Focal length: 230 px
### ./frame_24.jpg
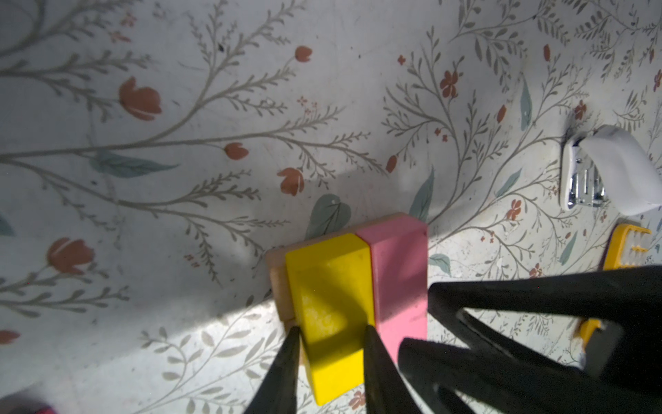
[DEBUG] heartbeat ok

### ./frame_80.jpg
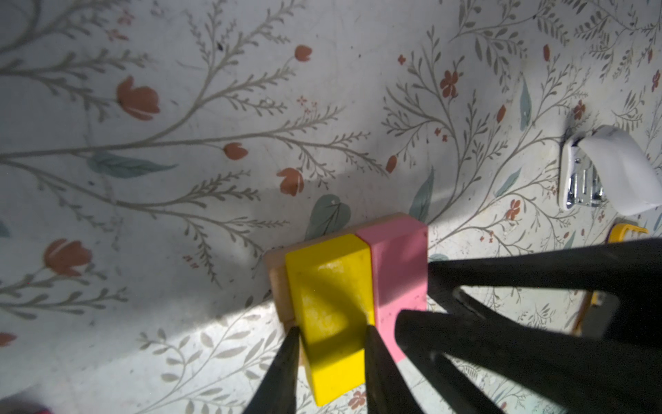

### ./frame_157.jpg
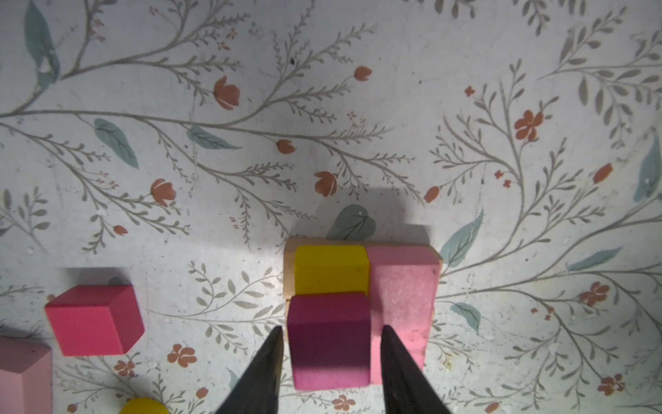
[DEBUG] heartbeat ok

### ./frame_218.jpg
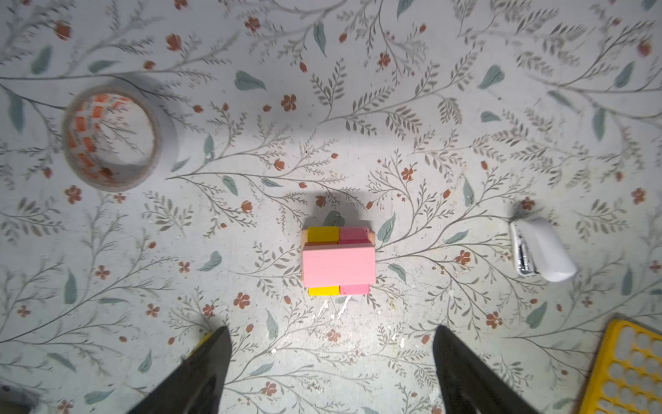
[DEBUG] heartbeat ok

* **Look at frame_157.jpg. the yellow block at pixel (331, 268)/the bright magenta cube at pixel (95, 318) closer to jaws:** the yellow block
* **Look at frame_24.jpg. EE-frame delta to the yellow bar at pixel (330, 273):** 0.00m right / 0.03m up / 0.00m forward
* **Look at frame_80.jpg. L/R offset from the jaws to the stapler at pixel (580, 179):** 0.19m right
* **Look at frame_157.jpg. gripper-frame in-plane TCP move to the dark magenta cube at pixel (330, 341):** 0.00m right / 0.01m up
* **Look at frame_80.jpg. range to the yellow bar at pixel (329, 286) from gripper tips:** 0.03m
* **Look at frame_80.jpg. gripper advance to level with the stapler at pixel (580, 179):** 0.10m
